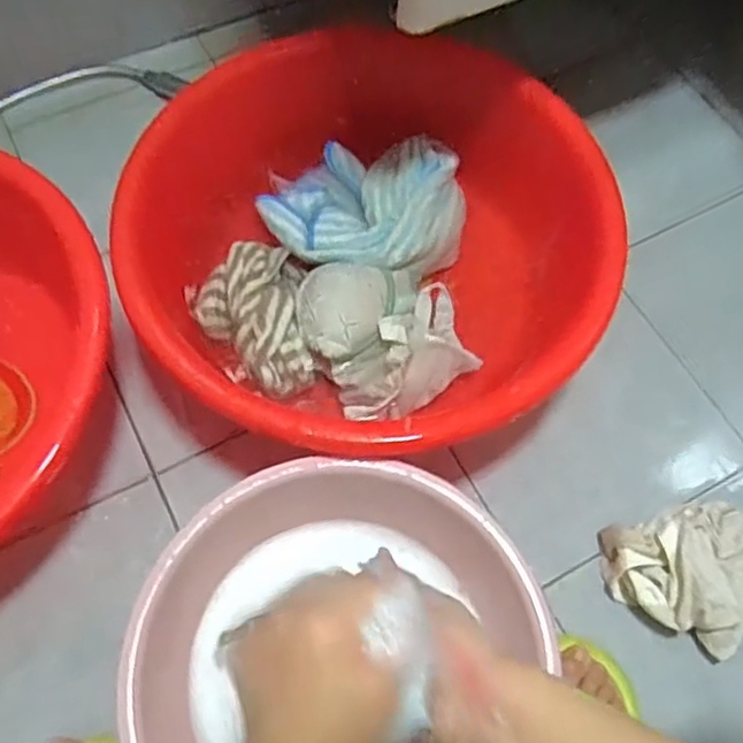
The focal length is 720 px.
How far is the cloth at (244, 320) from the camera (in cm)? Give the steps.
Endpoints: (263, 243), (264, 393)
Real span ~ 16.6 cm
Apparent span = sqrt((264 - 263)**2 + (393 - 243)**2) = 150 px
Depth = focal length * real span / apparent span = 720 * 16.6 / 150 = 79.7 cm
